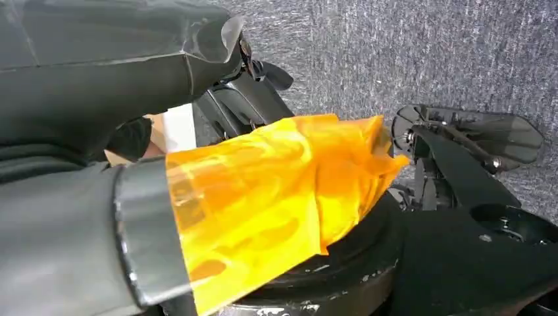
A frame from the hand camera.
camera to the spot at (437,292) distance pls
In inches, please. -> 5.0
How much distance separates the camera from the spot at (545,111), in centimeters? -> 45.5
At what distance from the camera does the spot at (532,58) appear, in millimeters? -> 449
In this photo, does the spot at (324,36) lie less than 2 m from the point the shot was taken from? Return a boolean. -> True
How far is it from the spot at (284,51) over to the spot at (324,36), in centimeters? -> 13.1
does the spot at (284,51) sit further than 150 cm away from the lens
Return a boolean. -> False
